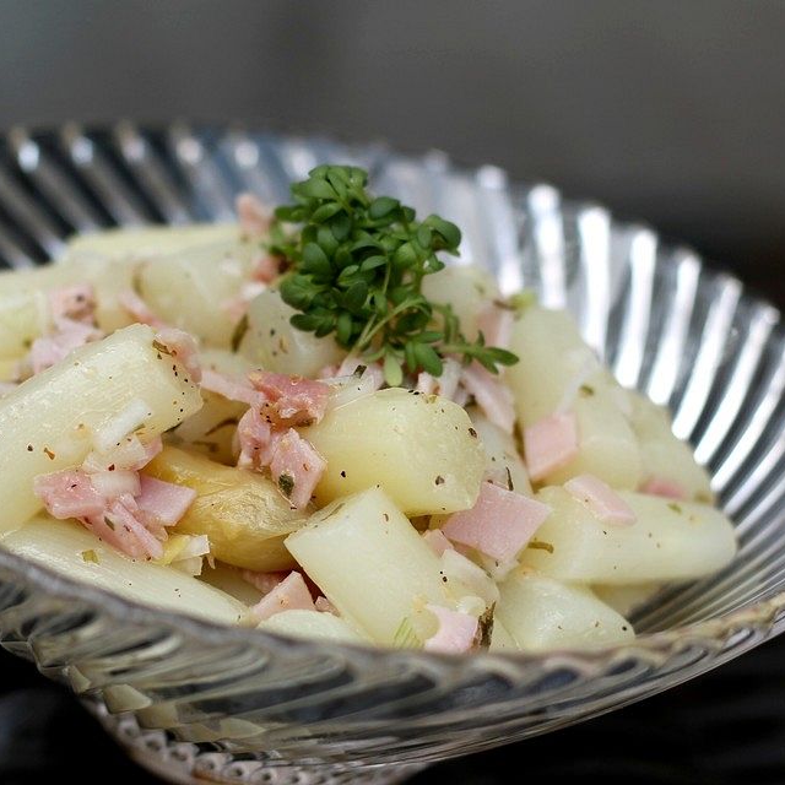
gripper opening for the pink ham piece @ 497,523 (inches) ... 0.5
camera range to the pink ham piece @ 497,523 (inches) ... 10.2
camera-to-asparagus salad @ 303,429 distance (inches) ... 10.2
